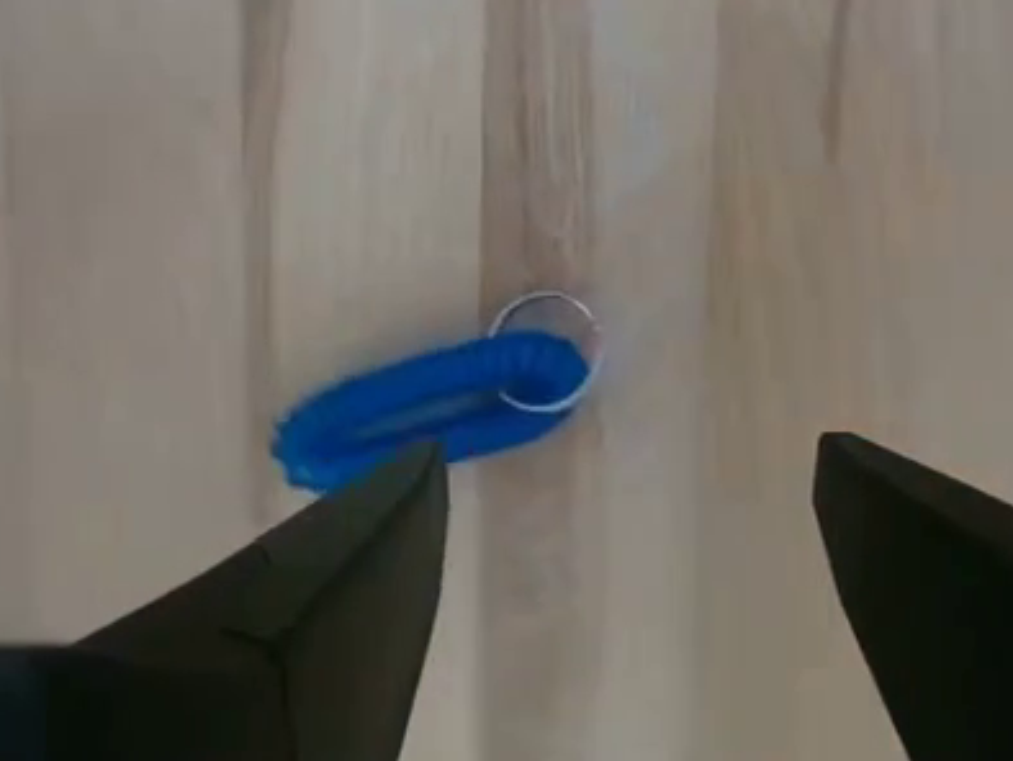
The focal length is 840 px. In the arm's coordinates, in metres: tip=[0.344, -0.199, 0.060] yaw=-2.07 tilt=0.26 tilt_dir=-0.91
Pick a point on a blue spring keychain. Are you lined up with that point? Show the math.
Blue spring keychain: pixel (484, 394)
Where the gripper would land: (571, 384)
Offset right in the image ≈ -0.017 m
Offset up in the image ≈ -0.002 m
Image right, in the arm's axes = (cos(yaw), sin(yaw)) = (cos(-2.07), sin(-2.07)) = (-0.479, -0.878)
Image up, in the arm's axes = (-sin(yaw), cos(yaw)) = (0.878, -0.479)
Move = offset right × image right + offset up × image up = -0.017 × (-0.479, -0.878) + (-0.002) × (0.878, -0.479) = (0.006, 0.016) m
Goal = tip + move = (0.344, -0.199) + (0.006, 0.016) = (0.350, -0.183) m
Length of the move = √(0.006² + 0.016²) = 0.017 m
Lined up (within 0.02 m)? 0.017 < 0.02, so yes
